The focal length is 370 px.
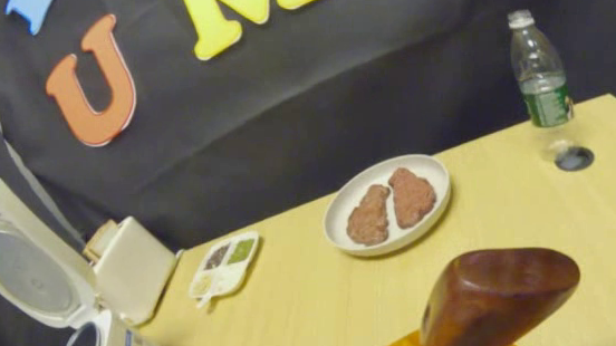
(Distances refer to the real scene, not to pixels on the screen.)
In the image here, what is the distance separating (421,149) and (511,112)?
199 millimetres

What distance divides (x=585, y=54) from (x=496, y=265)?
2.309ft

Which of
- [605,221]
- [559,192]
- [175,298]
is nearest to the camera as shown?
[605,221]

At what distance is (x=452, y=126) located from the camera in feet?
2.120

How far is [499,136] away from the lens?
50.9 centimetres

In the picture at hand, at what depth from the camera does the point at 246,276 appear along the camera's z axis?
59.2 centimetres

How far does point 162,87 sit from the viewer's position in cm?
76.5

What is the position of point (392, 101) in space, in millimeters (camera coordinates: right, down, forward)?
(153, -155, 653)

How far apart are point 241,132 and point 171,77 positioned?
0.232 m

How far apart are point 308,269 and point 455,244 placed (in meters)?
0.222

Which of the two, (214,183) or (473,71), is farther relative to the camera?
(214,183)

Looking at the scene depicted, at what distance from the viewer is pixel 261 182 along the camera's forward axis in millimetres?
798

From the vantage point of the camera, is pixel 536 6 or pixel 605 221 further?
pixel 536 6

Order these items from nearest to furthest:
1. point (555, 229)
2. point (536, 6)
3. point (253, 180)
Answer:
point (555, 229) → point (536, 6) → point (253, 180)

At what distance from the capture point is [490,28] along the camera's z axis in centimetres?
54.3

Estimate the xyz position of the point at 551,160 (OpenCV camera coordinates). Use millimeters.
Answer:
(315, -23, 391)

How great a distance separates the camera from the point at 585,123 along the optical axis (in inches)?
16.07

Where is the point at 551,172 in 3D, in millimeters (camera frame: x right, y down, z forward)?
(300, -4, 373)

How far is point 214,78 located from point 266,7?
193mm

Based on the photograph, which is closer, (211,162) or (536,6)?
(536,6)

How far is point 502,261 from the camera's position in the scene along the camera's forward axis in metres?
0.067

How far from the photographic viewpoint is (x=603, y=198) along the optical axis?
0.954ft

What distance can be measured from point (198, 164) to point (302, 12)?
0.431 m
